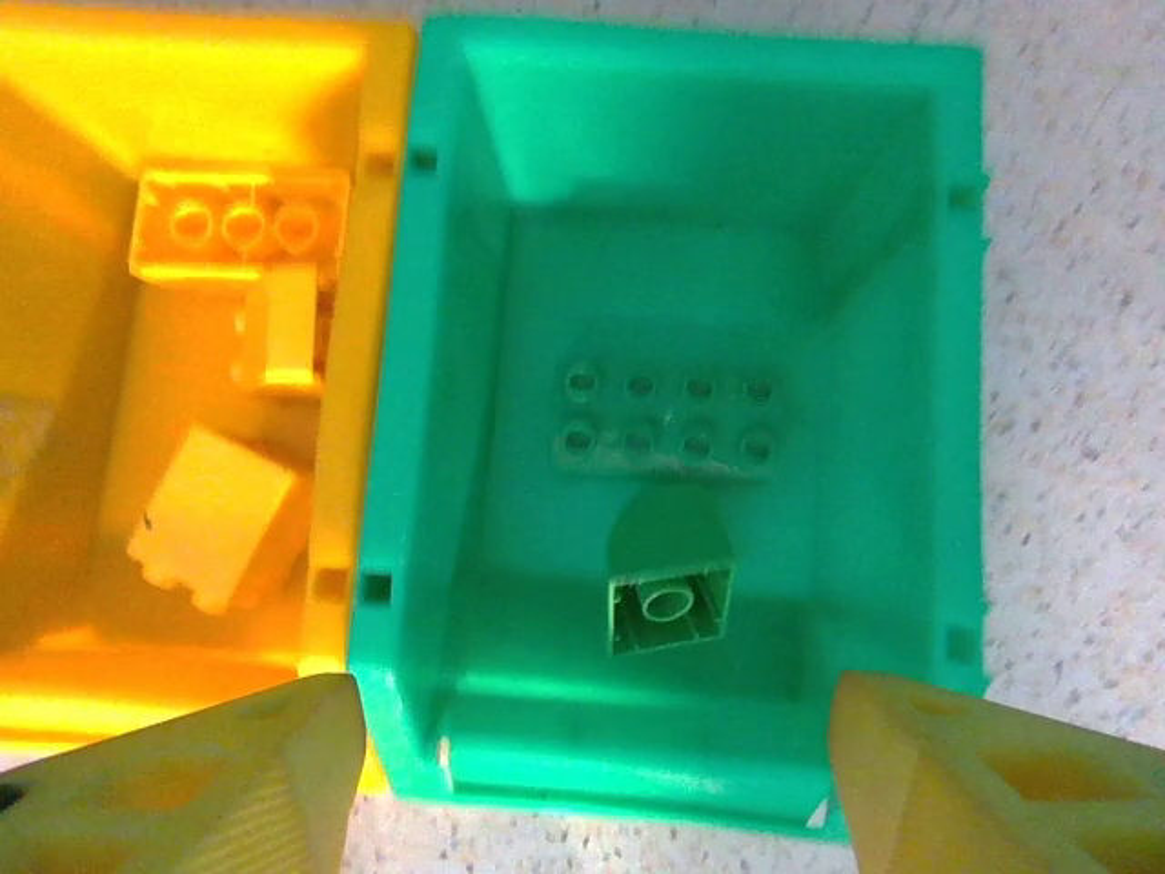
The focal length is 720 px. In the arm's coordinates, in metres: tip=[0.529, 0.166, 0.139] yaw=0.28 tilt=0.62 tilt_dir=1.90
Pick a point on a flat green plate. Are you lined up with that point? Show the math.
Flat green plate: pixel (665, 417)
Spot straight below the gripper: (606, 628)
Error right in the picture ≈ 0.017 m
Error up in the picture ≈ 0.060 m
Picture right, in the arm's axes = (cos(yaw), sin(yaw)) = (cos(0.28), sin(0.28)) = (0.961, 0.276)
Picture up, in the arm's axes = (-sin(yaw), cos(yaw)) = (-0.276, 0.961)
Move = error right × picture right + error up × picture up = 0.017 × (0.961, 0.276) + 0.060 × (-0.276, 0.961) = (0.000, 0.062) m
Goal = tip + move = (0.529, 0.166) + (0.000, 0.062) = (0.529, 0.228) m
Length of the move = √(0.000² + 0.062²) = 0.062 m
Lined up (within 0.02 m)? 0.062 ≥ 0.02, so no
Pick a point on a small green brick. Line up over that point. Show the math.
Small green brick: pixel (665, 594)
Spot straight below the gripper: (606, 628)
Error right in the picture ≈ 0.016 m
Error up in the picture ≈ 0.010 m
Picture right, in the arm's axes = (cos(yaw), sin(yaw)) = (cos(0.28), sin(0.28)) = (0.961, 0.276)
Picture up, in the arm's axes = (-sin(yaw), cos(yaw)) = (-0.276, 0.961)
Move = error right × picture right + error up × picture up = 0.016 × (0.961, 0.276) + 0.010 × (-0.276, 0.961) = (0.013, 0.014) m
Goal = tip + move = (0.529, 0.166) + (0.013, 0.014) = (0.542, 0.180) m
Length of the move = √(0.013² + 0.014²) = 0.019 m
Already lined up (within 0.02 m)? 0.019 < 0.02, so yes
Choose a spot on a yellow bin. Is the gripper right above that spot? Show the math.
Yellow bin: pixel (73, 365)
Spot straight below the gripper: (606, 628)
Error right in the picture ≈ -0.155 m
Error up in the picture ≈ 0.076 m
Picture right, in the arm's axes = (cos(yaw), sin(yaw)) = (cos(0.28), sin(0.28)) = (0.961, 0.276)
Picture up, in the arm's axes = (-sin(yaw), cos(yaw)) = (-0.276, 0.961)
Move = error right × picture right + error up × picture up = -0.155 × (0.961, 0.276) + 0.076 × (-0.276, 0.961) = (-0.170, 0.030) m
Goal = tip + move = (0.529, 0.166) + (-0.170, 0.030) = (0.359, 0.196) m
Length of the move = √((-0.170)² + 0.030²) = 0.173 m
Lined up (within 0.02 m)? 0.173 ≥ 0.02, so no
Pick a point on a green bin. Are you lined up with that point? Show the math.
Green bin: pixel (390, 365)
Spot straight below the gripper: (606, 628)
Error right in the picture ≈ -0.043 m
Error up in the picture ≈ 0.058 m
Picture right, in the arm's axes = (cos(yaw), sin(yaw)) = (cos(0.28), sin(0.28)) = (0.961, 0.276)
Picture up, in the arm's axes = (-sin(yaw), cos(yaw)) = (-0.276, 0.961)
Move = error right × picture right + error up × picture up = -0.043 × (0.961, 0.276) + 0.058 × (-0.276, 0.961) = (-0.057, 0.044) m
Goal = tip + move = (0.529, 0.166) + (-0.057, 0.044) = (0.472, 0.210) m
Length of the move = √((-0.057)² + 0.044²) = 0.072 m
Lined up (within 0.02 m)? 0.072 ≥ 0.02, so no
